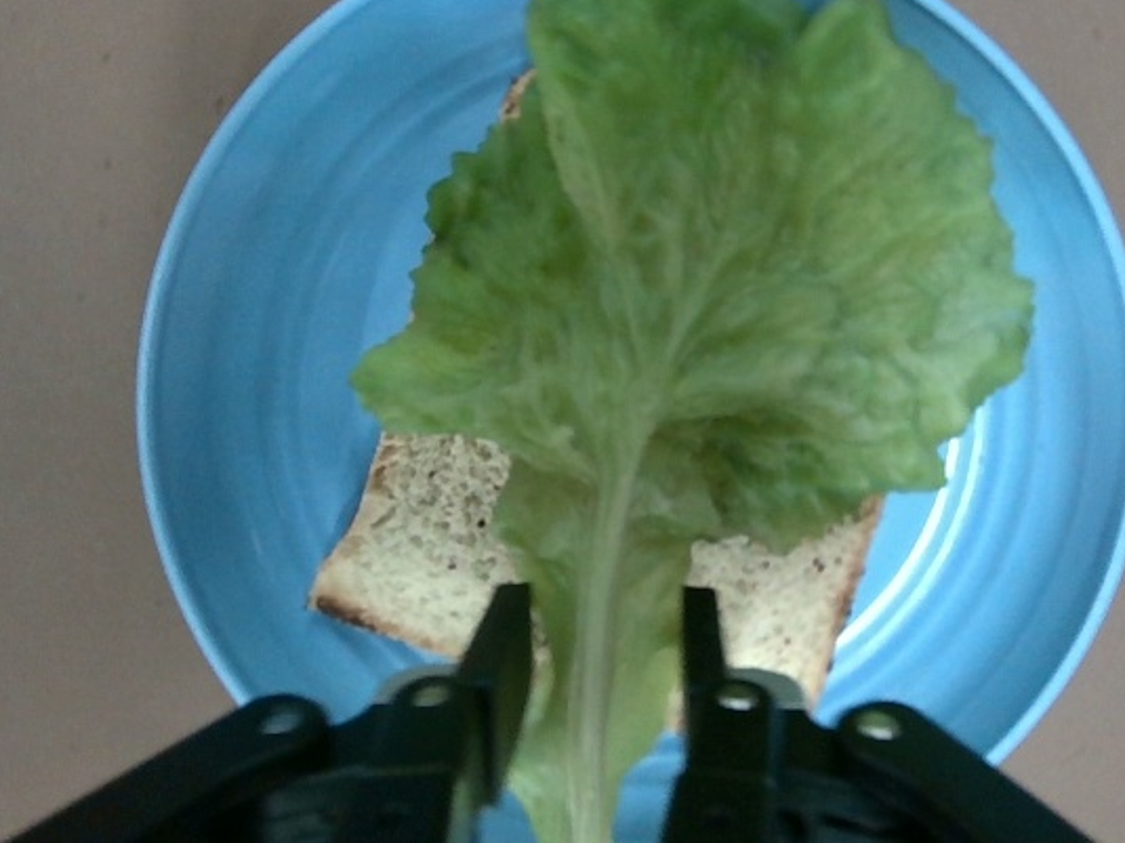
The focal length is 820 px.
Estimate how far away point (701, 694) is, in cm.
11.9
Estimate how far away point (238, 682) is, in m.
0.163
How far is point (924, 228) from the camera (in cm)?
13.9
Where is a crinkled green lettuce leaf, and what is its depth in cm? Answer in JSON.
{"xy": [701, 299], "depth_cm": 13.2}
